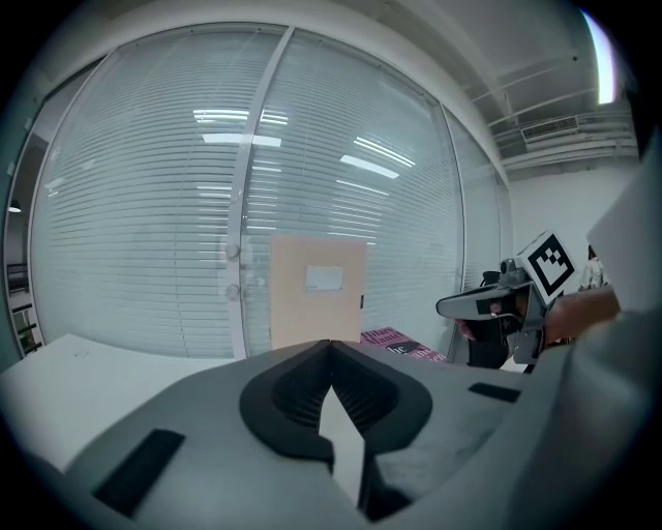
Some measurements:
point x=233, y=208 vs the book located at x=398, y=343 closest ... point x=233, y=208
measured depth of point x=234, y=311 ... 13.6 inches
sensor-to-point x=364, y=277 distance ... 16.1 inches
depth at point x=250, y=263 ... 15.0 inches
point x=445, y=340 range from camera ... 30.9 inches
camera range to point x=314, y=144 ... 16.7 inches
